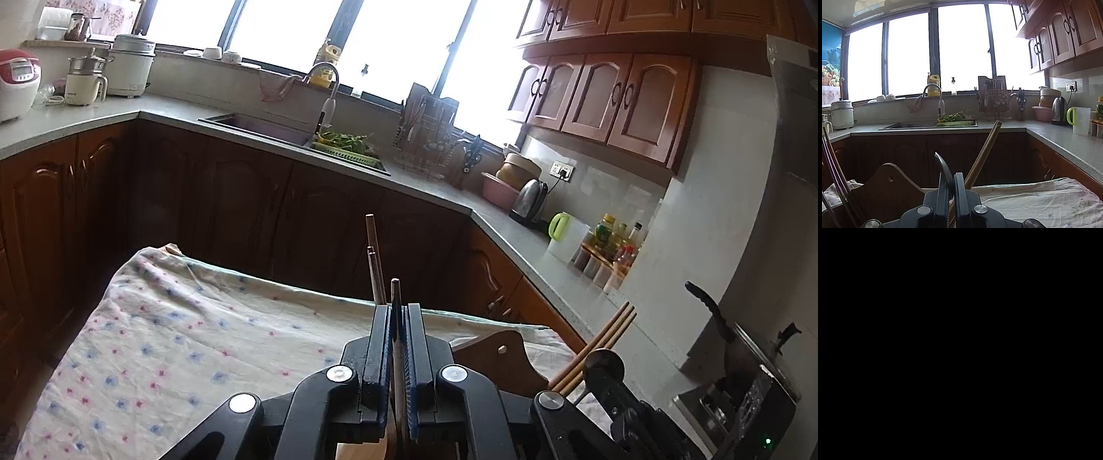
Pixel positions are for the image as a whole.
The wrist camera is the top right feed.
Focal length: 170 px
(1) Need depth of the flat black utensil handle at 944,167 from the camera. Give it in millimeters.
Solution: 110 mm
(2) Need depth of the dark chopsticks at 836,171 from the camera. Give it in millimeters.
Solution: 158 mm
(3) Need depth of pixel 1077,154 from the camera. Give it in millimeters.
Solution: 509 mm
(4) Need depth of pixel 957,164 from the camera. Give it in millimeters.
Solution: 1179 mm
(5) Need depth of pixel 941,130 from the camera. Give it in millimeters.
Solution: 1157 mm
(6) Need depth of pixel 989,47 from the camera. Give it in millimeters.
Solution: 1844 mm
